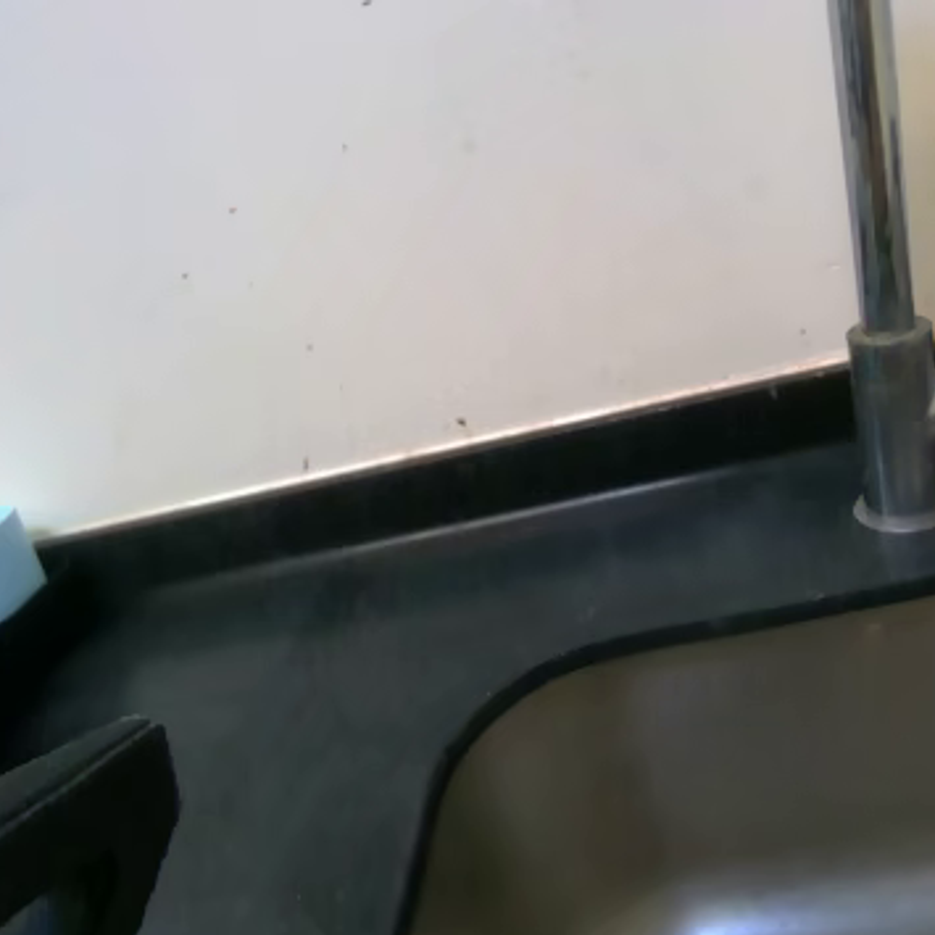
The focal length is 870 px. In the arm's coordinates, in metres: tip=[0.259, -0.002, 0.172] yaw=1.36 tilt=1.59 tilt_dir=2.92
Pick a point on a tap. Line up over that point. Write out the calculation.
Tap: at (881, 264)
Going straight down, the gripper lands: below the picture
Gap right in the picture ≈ 0.116 m
Gap up in the picture ≈ 0.323 m
Picture right, in the arm's axes = (cos(yaw), sin(yaw)) = (cos(1.36), sin(1.36)) = (0.209, 0.978)
Picture up, in the arm's axes = (-sin(yaw), cos(yaw)) = (-0.978, 0.209)
Move = gap right × picture right + gap up × picture up = 0.116 × (0.209, 0.978) + 0.323 × (-0.978, 0.209) = (-0.292, 0.181) m
Goal = tip + move = (0.259, -0.002) + (-0.292, 0.181) = (-0.033, 0.179) m
Length of the move = √((-0.292)² + 0.181²) = 0.344 m
Lined up before the move (within 0.02 m)? 0.344 ≥ 0.02, so no
